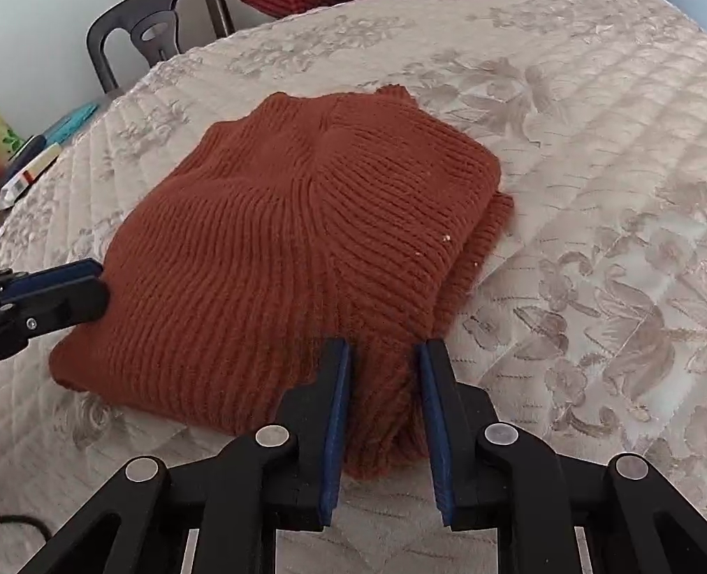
Going by depth from the camera, is the sweater located at (x=301, y=230) the nearer one relative to pixel (x=157, y=137)? (yes/no)
yes
How far would I have to move to get from pixel (x=450, y=491) to the sweater located at (x=301, y=230) in a straight line? [cm] Digits only.
9.8
Does the camera see pixel (x=565, y=43) from a shorter distance than pixel (x=19, y=303)? (yes/no)
no
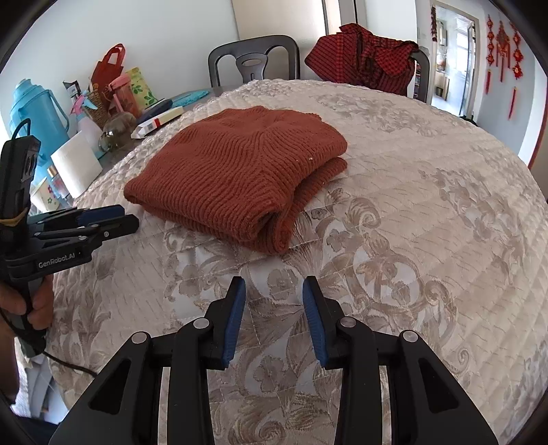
Going by depth from the camera, is pixel (x=312, y=107) the nearer one relative to the rust-red knitted garment located at (x=240, y=171)? (yes/no)
no
How far would I have to move to get from the rust-red knitted garment located at (x=240, y=171) to pixel (x=312, y=107) in a straight line? [cm] Digits only.
25.6
Does the camera see pixel (x=299, y=354) from a shorter distance than pixel (x=249, y=304)? (yes/no)
yes
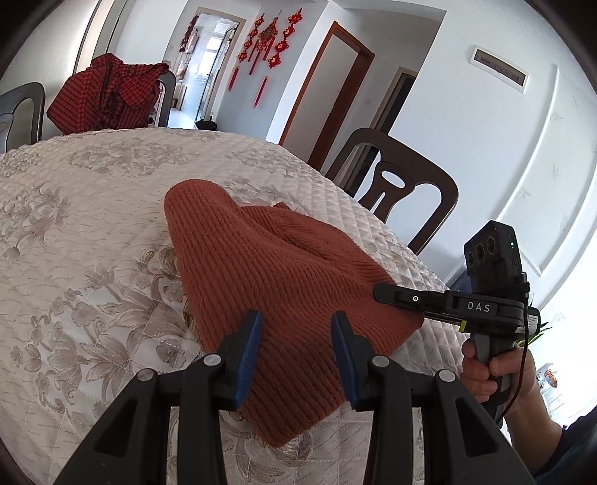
Going by depth from the camera, is pixel (x=164, y=164) the nearer one relative to the chair located at (x=166, y=96)? (yes/no)
yes
How far would I have to move to get from the chair located at (x=166, y=96) to pixel (x=397, y=109) in a straight line? [cm] Digits only.
255.0
Does the camera see pixel (x=381, y=252) from a shorter distance than pixel (x=335, y=61)? (yes/no)
yes
